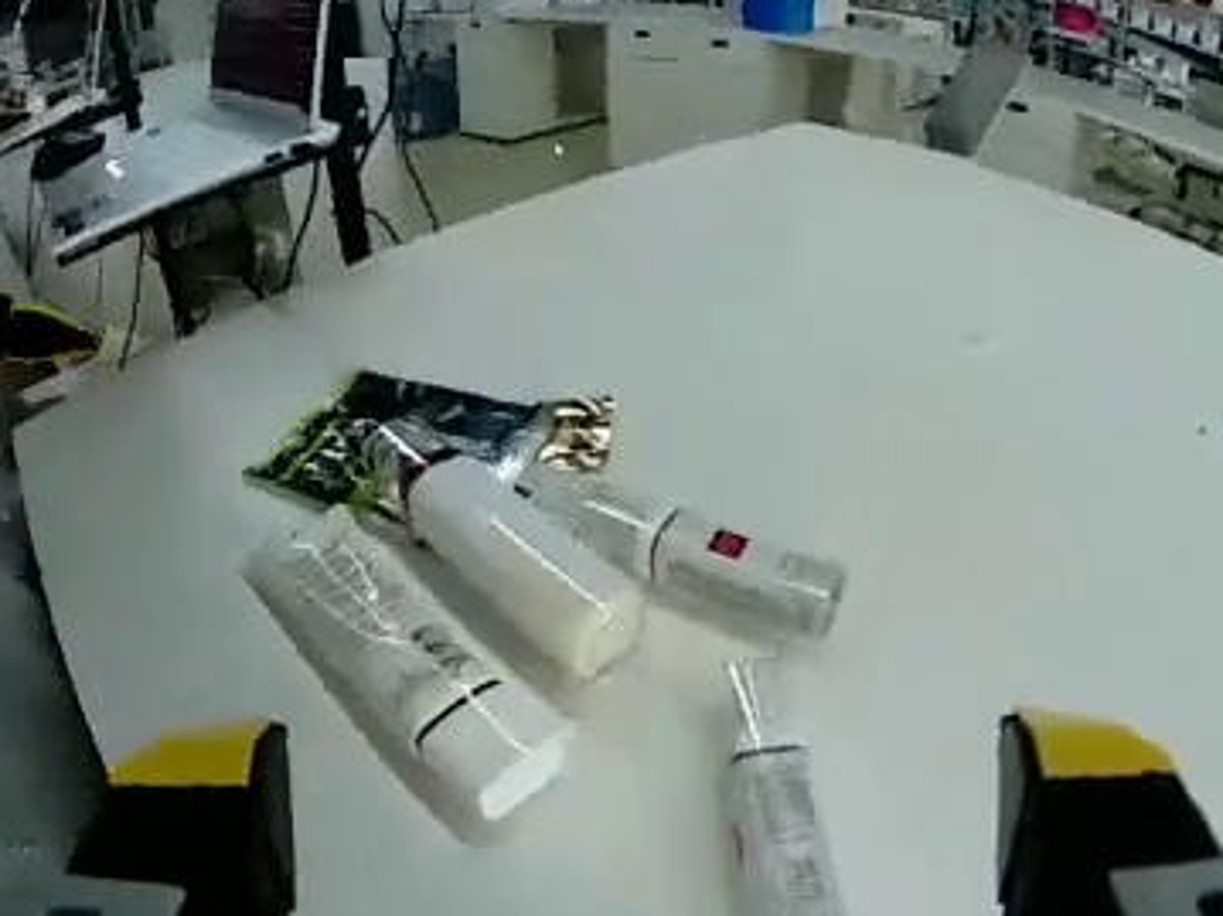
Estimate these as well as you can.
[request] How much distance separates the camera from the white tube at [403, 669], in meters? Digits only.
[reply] 0.245
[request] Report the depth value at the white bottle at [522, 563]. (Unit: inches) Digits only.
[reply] 11.1
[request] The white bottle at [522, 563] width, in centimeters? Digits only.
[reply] 4.5
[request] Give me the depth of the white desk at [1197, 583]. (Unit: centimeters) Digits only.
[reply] 30.1
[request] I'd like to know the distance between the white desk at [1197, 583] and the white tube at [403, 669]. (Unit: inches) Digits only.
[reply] 15.8
